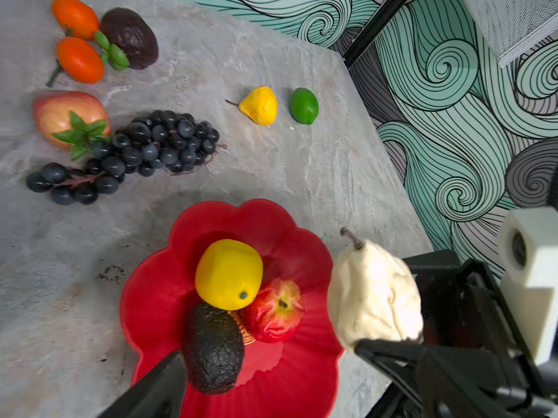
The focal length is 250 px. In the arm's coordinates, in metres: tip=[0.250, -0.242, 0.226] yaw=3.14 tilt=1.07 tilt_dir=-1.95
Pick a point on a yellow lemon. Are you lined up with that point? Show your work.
Yellow lemon: at (229, 273)
Where the gripper would land if lowered vertically: (176, 362)
Offset right in the picture: about 0.019 m
Offset up in the picture: about 0.071 m
Picture right, in the arm's axes = (cos(yaw), sin(yaw)) = (cos(3.14), sin(3.14)) = (-1.000, 0.002)
Picture up, in the arm's axes = (-sin(yaw), cos(yaw)) = (-0.002, -1.000)
Move = offset right * picture right + offset up * picture up = 0.019 * (-1.000, 0.002) + 0.071 * (-0.002, -1.000) = (-0.019, -0.071) m
New position = tip + move = (0.250, -0.242) + (-0.019, -0.071) = (0.231, -0.313) m
Distance to move = sqrt((-0.019)^2 + (-0.071)^2) = 0.073 m
Lined up (within 0.02 m)? 0.073 >= 0.02, so no
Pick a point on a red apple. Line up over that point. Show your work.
Red apple: at (276, 310)
Where the gripper would land if lowered vertically: (176, 362)
Offset right in the picture: about 0.076 m
Offset up in the picture: about 0.044 m
Picture right, in the arm's axes = (cos(yaw), sin(yaw)) = (cos(3.14), sin(3.14)) = (-1.000, 0.002)
Picture up, in the arm's axes = (-sin(yaw), cos(yaw)) = (-0.002, -1.000)
Move = offset right * picture right + offset up * picture up = 0.076 * (-1.000, 0.002) + 0.044 * (-0.002, -1.000) = (-0.076, -0.044) m
New position = tip + move = (0.250, -0.242) + (-0.076, -0.044) = (0.174, -0.286) m
Distance to move = sqrt((-0.076)^2 + (-0.044)^2) = 0.088 m
Lined up before moving (within 0.02 m)? 0.088 >= 0.02, so no
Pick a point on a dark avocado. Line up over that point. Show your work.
Dark avocado: at (213, 347)
Where the gripper would land if lowered vertically: (176, 362)
Offset right in the picture: about 0.019 m
Offset up in the picture: about 0.011 m
Picture right, in the arm's axes = (cos(yaw), sin(yaw)) = (cos(3.14), sin(3.14)) = (-1.000, 0.002)
Picture up, in the arm's axes = (-sin(yaw), cos(yaw)) = (-0.002, -1.000)
Move = offset right * picture right + offset up * picture up = 0.019 * (-1.000, 0.002) + 0.011 * (-0.002, -1.000) = (-0.019, -0.011) m
New position = tip + move = (0.250, -0.242) + (-0.019, -0.011) = (0.231, -0.253) m
Distance to move = sqrt((-0.019)^2 + (-0.011)^2) = 0.022 m
Lined up before moving (within 0.02 m)? 0.022 >= 0.02, so no
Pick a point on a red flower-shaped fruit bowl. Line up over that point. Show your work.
Red flower-shaped fruit bowl: at (289, 377)
Where the gripper would land if lowered vertically: (176, 362)
Offset right in the picture: about 0.124 m
Offset up in the picture: about -0.016 m
Picture right, in the arm's axes = (cos(yaw), sin(yaw)) = (cos(3.14), sin(3.14)) = (-1.000, 0.002)
Picture up, in the arm's axes = (-sin(yaw), cos(yaw)) = (-0.002, -1.000)
Move = offset right * picture right + offset up * picture up = 0.124 * (-1.000, 0.002) + (-0.016) * (-0.002, -1.000) = (-0.124, 0.016) m
New position = tip + move = (0.250, -0.242) + (-0.124, 0.016) = (0.126, -0.226) m
Distance to move = sqrt((-0.124)^2 + 0.016^2) = 0.125 m
Lined up before moving (within 0.02 m)? 0.125 >= 0.02, so no
